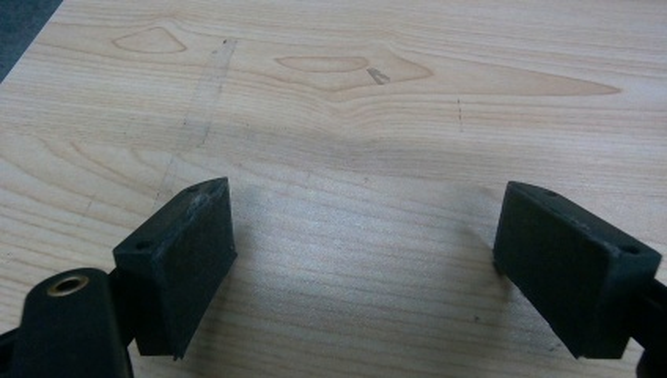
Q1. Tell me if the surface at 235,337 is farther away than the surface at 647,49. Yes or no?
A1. no

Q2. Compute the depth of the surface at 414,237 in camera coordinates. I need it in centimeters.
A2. 10.4 cm

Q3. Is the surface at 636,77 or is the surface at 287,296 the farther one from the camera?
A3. the surface at 636,77

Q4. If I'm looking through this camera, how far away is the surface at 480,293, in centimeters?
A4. 9.6 cm

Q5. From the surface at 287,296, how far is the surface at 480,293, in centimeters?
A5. 5.5 cm

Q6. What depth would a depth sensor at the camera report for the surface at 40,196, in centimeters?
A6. 11.0 cm

